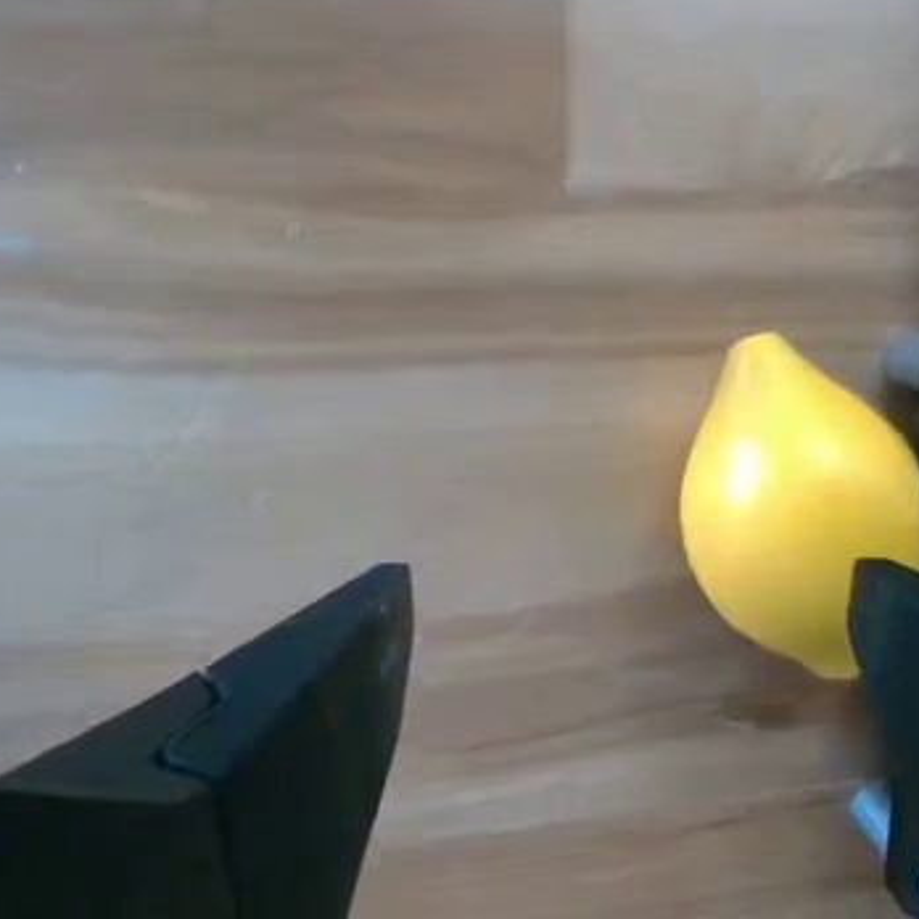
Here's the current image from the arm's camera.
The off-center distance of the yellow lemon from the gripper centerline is 0.029 m to the right.
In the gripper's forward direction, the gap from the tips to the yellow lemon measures 0.036 m.
